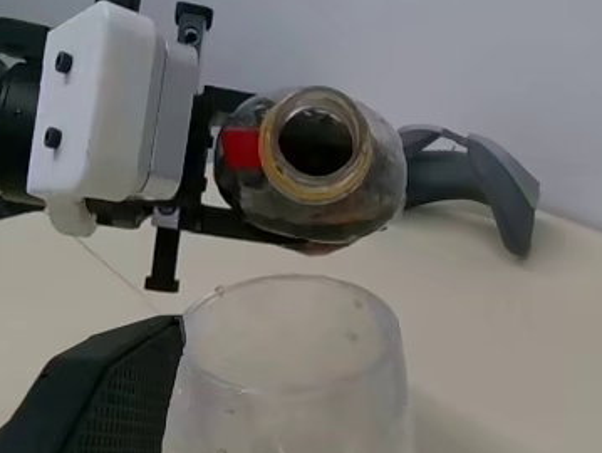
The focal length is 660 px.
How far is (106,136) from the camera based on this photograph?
7.24 inches

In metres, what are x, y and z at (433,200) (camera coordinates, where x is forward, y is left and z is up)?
(0.653, -0.131, 0.025)

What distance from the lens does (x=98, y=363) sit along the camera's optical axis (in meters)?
0.075

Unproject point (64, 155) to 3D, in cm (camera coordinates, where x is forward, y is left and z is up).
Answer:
(19.0, 6.6, 2.0)

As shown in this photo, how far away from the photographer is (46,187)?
0.648 feet

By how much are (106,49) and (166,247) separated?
73mm

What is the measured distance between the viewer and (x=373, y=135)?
18.2 centimetres

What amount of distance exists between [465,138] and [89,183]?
46.7 cm

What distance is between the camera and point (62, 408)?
0.068m

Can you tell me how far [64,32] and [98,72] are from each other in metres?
0.022

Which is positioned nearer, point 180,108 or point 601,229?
point 180,108

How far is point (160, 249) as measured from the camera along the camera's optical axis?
9.04 inches

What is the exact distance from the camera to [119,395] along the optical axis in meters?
0.075

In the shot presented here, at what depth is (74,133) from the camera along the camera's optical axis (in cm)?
18.7

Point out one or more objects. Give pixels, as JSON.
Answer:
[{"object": "wine glass", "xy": [290, 440]}]

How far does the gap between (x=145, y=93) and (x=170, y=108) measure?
0.010 meters

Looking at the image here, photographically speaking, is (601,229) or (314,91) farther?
(601,229)
